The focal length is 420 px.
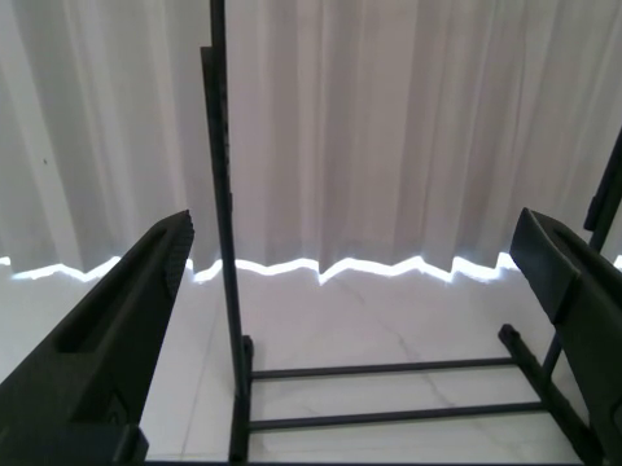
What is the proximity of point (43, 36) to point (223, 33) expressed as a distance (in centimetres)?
76.9

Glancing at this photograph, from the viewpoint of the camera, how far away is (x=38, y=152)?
46.26 inches

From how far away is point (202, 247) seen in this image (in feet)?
4.417

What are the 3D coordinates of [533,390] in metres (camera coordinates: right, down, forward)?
(0.544, 0.385, 1.013)

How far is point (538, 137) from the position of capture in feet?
4.186

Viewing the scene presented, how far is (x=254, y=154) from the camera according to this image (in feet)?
4.073

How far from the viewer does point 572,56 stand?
1180mm

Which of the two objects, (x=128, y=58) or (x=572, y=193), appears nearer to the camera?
(x=128, y=58)

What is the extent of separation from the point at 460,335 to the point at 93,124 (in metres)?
1.182

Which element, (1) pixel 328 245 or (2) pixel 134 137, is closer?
(2) pixel 134 137

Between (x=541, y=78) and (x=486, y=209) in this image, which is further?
(x=486, y=209)

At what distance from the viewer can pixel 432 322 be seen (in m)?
1.225

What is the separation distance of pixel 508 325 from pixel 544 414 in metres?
0.278

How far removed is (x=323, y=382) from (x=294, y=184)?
588 millimetres

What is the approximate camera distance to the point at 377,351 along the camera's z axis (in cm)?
112.4

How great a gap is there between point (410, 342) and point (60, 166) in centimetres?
109.3

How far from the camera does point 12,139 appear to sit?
3.834ft

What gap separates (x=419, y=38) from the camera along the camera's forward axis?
1.133 meters

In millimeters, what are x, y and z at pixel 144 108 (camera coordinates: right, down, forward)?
(-453, -341, 1160)

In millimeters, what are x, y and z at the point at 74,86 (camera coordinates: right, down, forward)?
(-628, -392, 1131)

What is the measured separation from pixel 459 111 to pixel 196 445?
1.099 m
